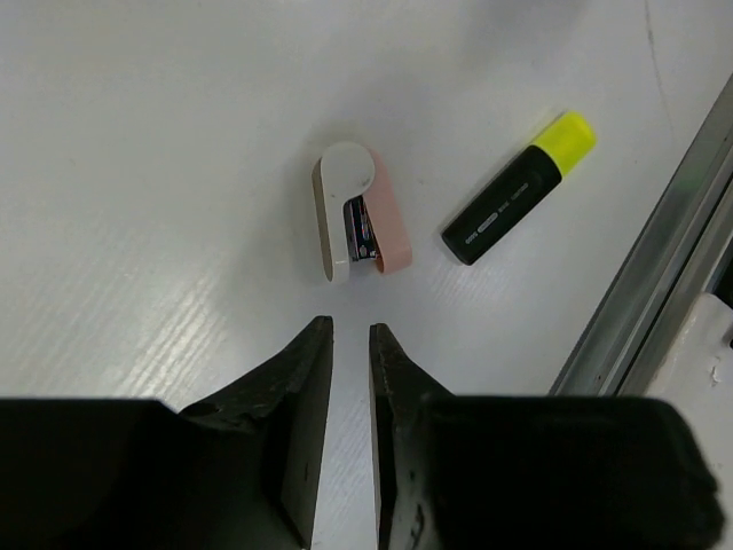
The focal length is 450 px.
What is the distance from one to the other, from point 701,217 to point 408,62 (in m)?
0.22

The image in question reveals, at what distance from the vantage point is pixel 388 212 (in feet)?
0.72

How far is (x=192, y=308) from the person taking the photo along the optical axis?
217mm

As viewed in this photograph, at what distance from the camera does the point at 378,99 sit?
0.24 m

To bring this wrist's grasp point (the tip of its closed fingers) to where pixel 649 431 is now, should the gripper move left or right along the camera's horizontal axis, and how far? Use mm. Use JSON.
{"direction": "right", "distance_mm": 27}

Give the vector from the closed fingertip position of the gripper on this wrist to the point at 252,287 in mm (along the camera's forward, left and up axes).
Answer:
(74, 51, 13)

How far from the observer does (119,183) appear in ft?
0.68

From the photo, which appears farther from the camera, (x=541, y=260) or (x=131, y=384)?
(x=541, y=260)

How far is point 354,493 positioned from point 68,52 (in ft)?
0.84

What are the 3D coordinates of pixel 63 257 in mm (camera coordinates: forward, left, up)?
(202, 138, 10)

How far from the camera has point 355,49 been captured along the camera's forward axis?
0.23 metres

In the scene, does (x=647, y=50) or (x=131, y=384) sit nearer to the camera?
(x=131, y=384)

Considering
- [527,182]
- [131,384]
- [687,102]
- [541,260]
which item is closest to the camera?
[131,384]

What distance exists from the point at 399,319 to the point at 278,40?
0.507ft

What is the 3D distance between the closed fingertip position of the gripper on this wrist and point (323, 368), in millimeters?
30

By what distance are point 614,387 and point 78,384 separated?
304 mm

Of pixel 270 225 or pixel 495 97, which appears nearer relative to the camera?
pixel 270 225

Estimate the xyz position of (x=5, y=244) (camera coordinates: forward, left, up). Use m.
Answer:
(0.197, 0.160, 0.015)

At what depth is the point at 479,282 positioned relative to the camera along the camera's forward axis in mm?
255

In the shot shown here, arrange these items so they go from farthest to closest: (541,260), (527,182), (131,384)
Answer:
(541,260)
(527,182)
(131,384)

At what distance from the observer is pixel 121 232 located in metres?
0.21

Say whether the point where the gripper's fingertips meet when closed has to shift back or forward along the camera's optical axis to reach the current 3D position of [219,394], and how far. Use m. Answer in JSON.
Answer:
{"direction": "back", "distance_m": 0.065}

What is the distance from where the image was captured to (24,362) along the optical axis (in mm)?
200

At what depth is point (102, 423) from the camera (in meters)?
0.03

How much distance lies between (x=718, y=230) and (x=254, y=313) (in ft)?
1.00

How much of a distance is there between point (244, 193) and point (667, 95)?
26.9 cm

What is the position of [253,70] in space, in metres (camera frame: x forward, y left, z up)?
(0.220, 0.056, 0.103)
